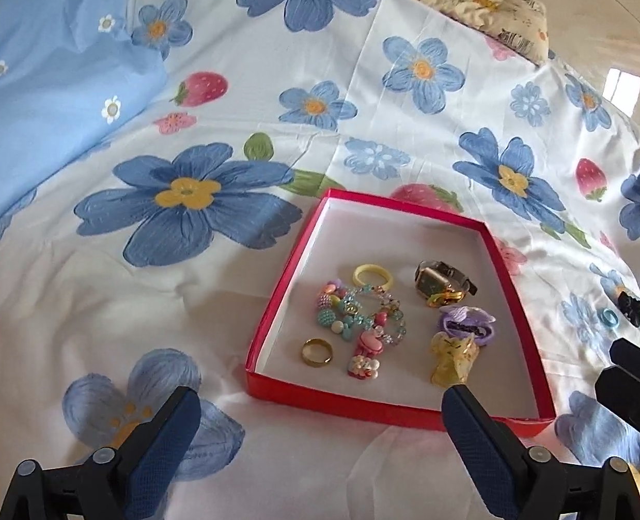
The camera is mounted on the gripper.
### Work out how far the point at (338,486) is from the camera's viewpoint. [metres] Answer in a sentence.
From the viewpoint of this photo, the point at (338,486) is 0.128 m away.

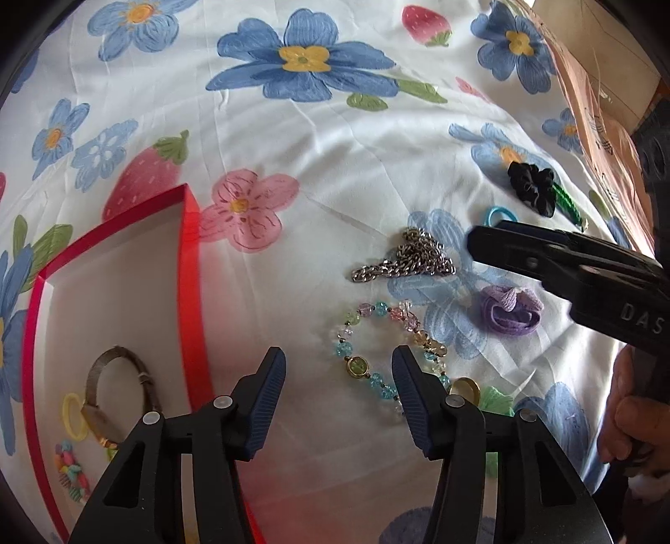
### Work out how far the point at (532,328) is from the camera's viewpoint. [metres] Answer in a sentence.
From the viewpoint of this photo, the point at (532,328) is 0.140 m away.

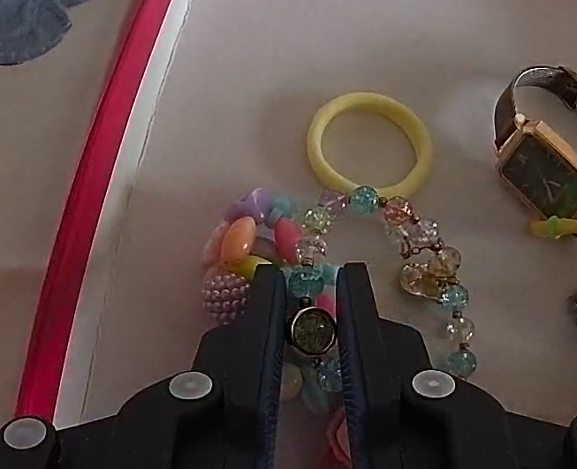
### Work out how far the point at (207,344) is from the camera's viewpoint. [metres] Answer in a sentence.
From the viewpoint of this photo, the point at (207,344) is 0.099 m away.

